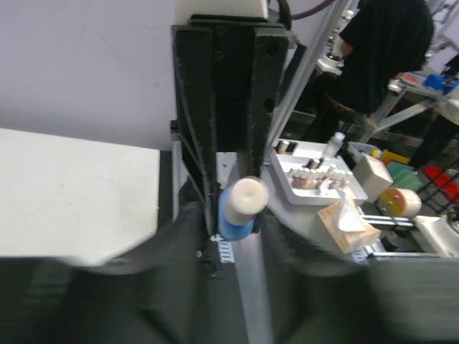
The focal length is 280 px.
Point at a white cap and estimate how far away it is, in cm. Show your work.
Position in the image: (247, 200)
Edges: (232, 187), (255, 214)
Apparent size = sqrt((255 - 232)^2 + (214 - 187)^2) = 35 px
Real size ≈ 1.7 cm
Distance = focal length * real size / apparent size = 280 * 1.7 / 35 = 13.6 cm
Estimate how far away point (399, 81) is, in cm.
205.4
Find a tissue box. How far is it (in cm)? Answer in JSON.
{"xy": [349, 241], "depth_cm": 68.9}
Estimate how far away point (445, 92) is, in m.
2.29
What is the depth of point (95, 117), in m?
0.75
